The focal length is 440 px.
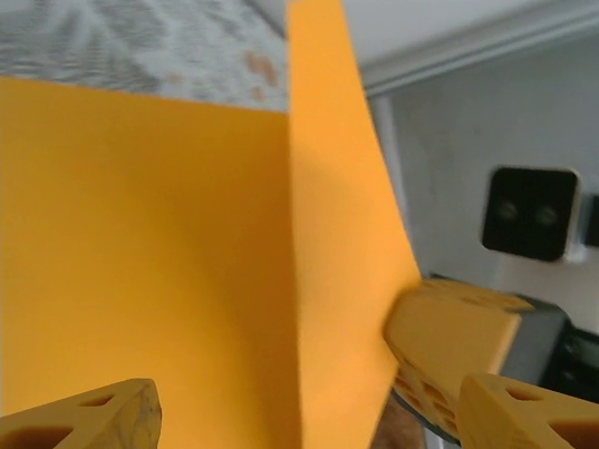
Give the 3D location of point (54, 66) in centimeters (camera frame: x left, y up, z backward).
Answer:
(15.7, 10.1, -28.0)

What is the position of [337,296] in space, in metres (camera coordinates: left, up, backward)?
(-0.011, -0.021, -0.125)

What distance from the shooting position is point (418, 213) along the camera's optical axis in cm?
77.7

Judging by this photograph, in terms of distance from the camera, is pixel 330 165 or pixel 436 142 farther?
pixel 436 142

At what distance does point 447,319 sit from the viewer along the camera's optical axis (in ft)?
0.443

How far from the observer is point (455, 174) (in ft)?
2.486

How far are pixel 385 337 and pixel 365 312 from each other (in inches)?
0.50

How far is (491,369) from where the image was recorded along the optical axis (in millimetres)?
131

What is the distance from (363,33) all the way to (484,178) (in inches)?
12.18

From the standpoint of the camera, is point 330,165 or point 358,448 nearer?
point 330,165

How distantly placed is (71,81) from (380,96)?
633mm

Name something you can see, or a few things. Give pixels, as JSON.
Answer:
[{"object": "paper", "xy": [170, 279]}]

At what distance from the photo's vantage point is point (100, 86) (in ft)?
1.019

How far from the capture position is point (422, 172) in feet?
2.572

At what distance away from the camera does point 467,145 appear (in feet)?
2.473

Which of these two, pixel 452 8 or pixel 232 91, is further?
pixel 452 8

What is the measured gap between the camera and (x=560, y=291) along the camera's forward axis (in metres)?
0.188

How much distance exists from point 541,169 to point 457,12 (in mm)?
571
